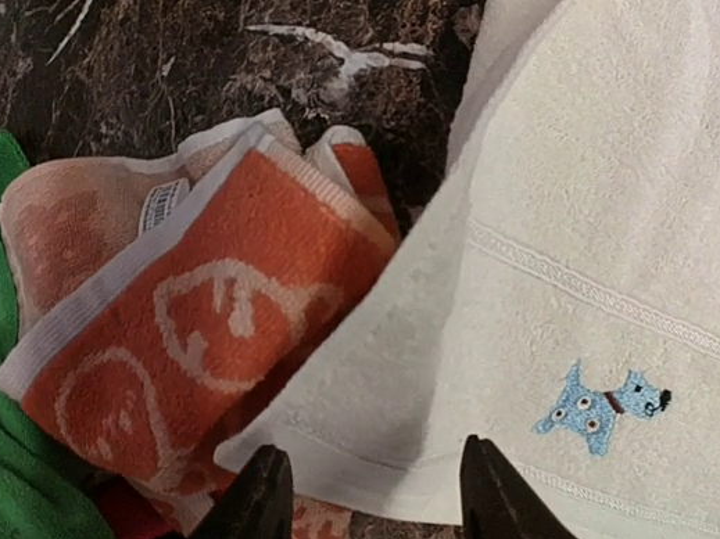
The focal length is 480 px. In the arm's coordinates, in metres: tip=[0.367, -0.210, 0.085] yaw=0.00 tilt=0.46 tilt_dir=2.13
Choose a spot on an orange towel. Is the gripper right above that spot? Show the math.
Orange towel: at (211, 308)
Where the gripper would land: (425, 359)
Gap right in the image: about -0.048 m
Gap up in the image: about 0.029 m
Image right, in the arm's axes = (cos(yaw), sin(yaw)) = (cos(0.00), sin(0.00)) = (1.000, 0.000)
Image up, in the arm's axes = (-sin(yaw), cos(yaw)) = (0.000, 1.000)
Move = gap right * image right + gap up * image up = -0.048 * (1.000, 0.000) + 0.029 * (0.000, 1.000) = (-0.048, 0.029) m
Target = tip + move = (0.367, -0.210) + (-0.048, 0.029) = (0.319, -0.181) m
Length of the move = sqrt((-0.048)^2 + 0.029^2) = 0.056 m
Lined up (within 0.02 m)? 0.056 >= 0.02, so no
